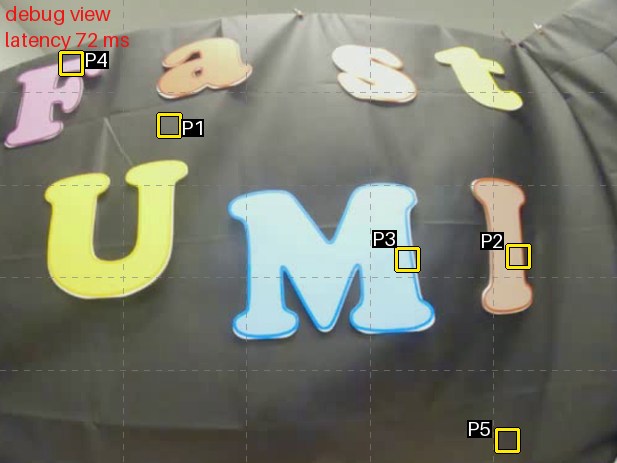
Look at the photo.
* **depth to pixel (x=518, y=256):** 86cm.
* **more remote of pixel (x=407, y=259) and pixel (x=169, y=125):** Pixel (x=169, y=125).
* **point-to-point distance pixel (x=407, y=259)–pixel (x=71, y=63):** 124cm.
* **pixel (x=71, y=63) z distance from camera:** 106cm.
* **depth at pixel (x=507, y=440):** 73cm.
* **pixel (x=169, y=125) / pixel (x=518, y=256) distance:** 91cm.
